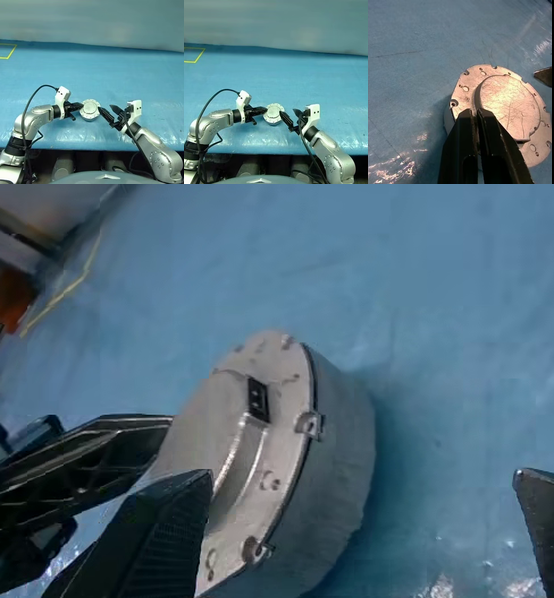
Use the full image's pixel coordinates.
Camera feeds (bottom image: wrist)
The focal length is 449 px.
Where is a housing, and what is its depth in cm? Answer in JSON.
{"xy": [334, 462], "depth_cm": 14.1}
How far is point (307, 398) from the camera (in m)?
0.14
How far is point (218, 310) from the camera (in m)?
0.32
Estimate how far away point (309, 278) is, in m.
0.26
